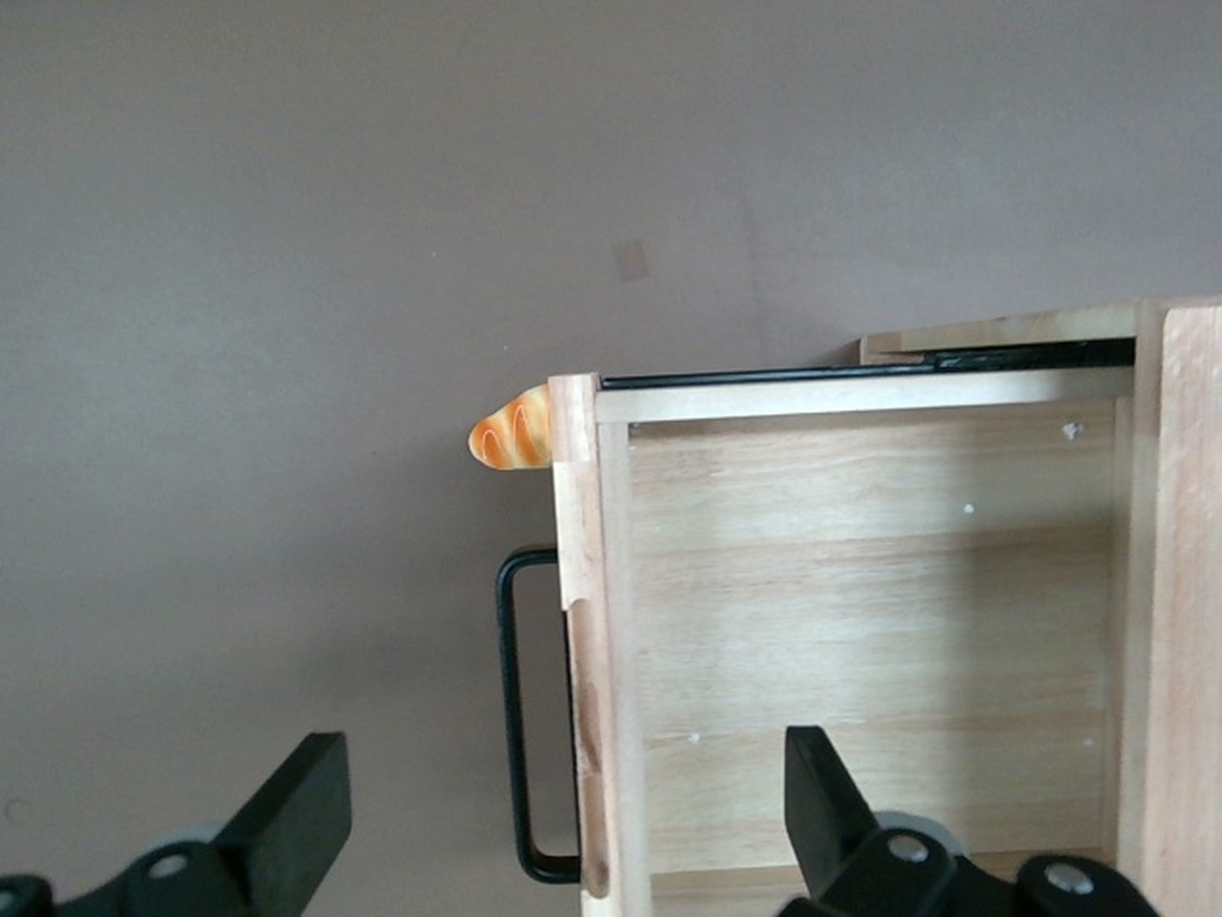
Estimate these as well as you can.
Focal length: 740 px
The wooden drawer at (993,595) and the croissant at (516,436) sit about 0.333 m from each other.
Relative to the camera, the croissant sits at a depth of 0.556 m.
